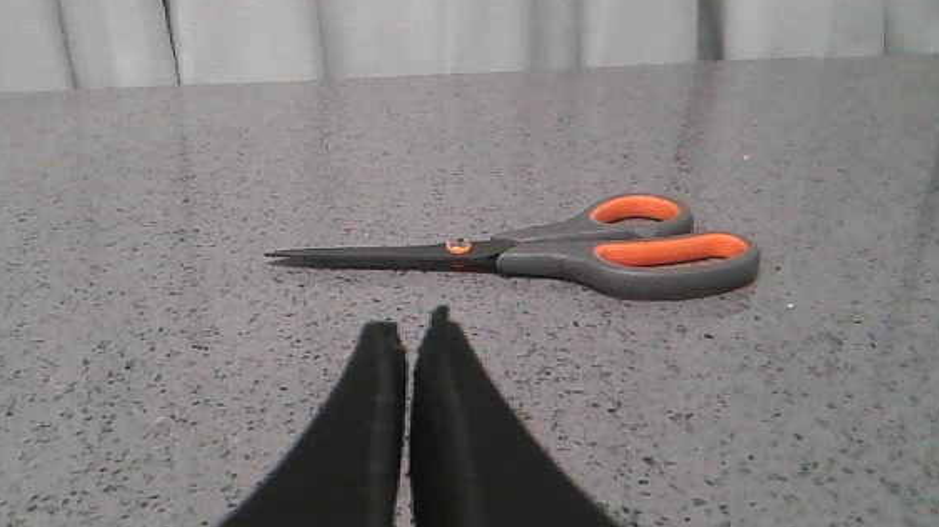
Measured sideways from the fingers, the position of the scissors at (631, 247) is 9 cm to the right.
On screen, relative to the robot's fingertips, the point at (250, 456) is lower.
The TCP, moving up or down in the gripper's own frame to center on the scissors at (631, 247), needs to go 8 cm down.
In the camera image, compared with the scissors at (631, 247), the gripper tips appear lower.
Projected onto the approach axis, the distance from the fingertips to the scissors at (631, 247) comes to 20 cm.
